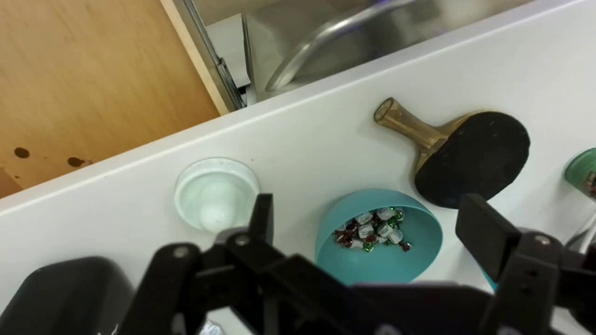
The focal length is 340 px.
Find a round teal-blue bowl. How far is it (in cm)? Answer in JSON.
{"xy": [373, 263], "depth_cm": 52.6}
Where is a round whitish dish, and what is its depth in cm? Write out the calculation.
Pixel: (198, 192)
Edge pixels: (204, 230), (227, 158)
Apparent size = sqrt((227 - 204)**2 + (230 - 158)**2) = 76 px
Actual size ~ 8.6 cm
Distance from the camera = focal length * actual size / apparent size = 340 * 8.6 / 76 = 38.5 cm
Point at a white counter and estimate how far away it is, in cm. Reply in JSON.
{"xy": [298, 135], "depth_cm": 40.2}
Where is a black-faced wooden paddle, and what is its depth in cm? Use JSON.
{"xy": [472, 161], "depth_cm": 44.9}
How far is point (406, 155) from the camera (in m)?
0.448
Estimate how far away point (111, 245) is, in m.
0.447
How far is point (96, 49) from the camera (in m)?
0.467
